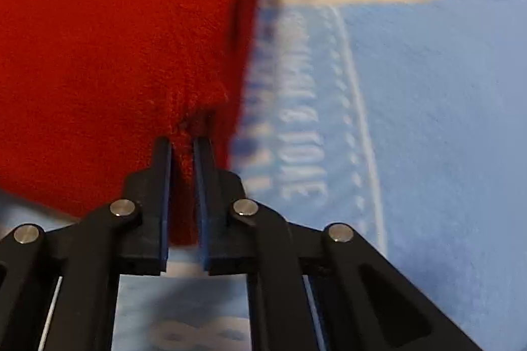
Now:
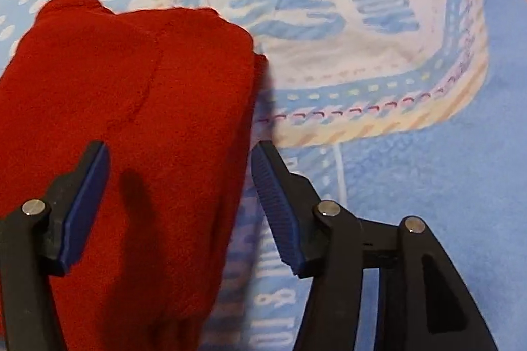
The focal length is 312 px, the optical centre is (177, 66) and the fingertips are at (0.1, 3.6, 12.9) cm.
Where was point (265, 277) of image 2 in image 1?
[286, 98]
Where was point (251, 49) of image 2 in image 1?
out of view
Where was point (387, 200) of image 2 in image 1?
[383, 45]
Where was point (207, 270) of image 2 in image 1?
[228, 71]
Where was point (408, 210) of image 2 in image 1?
[402, 55]
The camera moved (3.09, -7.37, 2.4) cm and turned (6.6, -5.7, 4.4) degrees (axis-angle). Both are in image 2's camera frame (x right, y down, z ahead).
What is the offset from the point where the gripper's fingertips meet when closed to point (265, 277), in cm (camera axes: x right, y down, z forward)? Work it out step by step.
Same point in image 1: (286, 98)
Lens distortion: too large to triangulate
Depth by eye ~ 12.2 cm
Right of the camera ~ 4.3 cm
Down from the camera ~ 10.2 cm
Offset = (right, down, depth) - fingertips = (4.3, 10.2, 12.2) - (0.1, 3.6, 12.9) = (4.2, 6.6, -0.7) cm
Between the fingers? no
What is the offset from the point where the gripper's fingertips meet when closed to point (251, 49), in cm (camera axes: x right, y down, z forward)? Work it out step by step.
Same point in image 1: out of view, so can't triangulate
Depth by eye ~ 18.5 cm
Right of the camera = (x - centre x) * depth / focal length = (251 - 177) * 18.5 / 312 = 4.4 cm
Down from the camera = (y - centre y) * depth / focal length = (49 - 66) * 18.5 / 312 = -1.0 cm
Offset = (right, down, depth) - fingertips = (4.4, -1.0, 18.5) - (0.1, 3.6, 12.9) = (4.3, -4.6, 5.6) cm
Between the fingers? no
